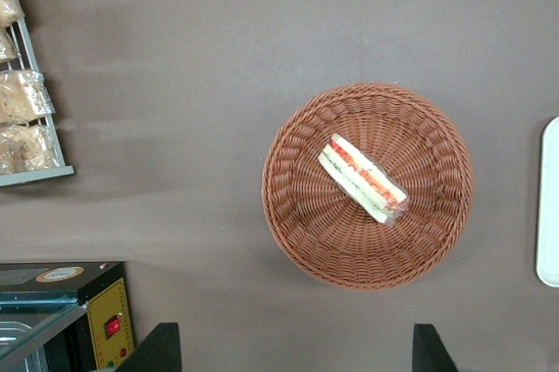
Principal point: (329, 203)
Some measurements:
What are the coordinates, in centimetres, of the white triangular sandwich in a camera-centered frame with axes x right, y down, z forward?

(4.4, -3.1, 50.3)

